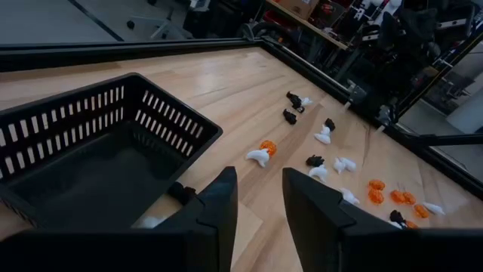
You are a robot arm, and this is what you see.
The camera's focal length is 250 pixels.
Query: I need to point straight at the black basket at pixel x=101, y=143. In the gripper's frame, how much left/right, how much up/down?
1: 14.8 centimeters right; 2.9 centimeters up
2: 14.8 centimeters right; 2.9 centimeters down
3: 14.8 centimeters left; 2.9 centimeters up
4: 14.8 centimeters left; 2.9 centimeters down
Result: 4
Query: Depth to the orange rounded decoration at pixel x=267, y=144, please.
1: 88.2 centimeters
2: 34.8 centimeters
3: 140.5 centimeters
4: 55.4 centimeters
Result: 2
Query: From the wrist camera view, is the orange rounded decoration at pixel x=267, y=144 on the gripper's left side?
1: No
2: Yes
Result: 1
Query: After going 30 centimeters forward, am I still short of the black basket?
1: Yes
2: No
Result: 2
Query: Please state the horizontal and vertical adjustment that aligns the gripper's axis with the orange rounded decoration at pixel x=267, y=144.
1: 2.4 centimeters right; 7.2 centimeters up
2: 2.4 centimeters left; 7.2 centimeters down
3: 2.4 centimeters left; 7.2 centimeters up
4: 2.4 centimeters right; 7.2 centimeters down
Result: 4
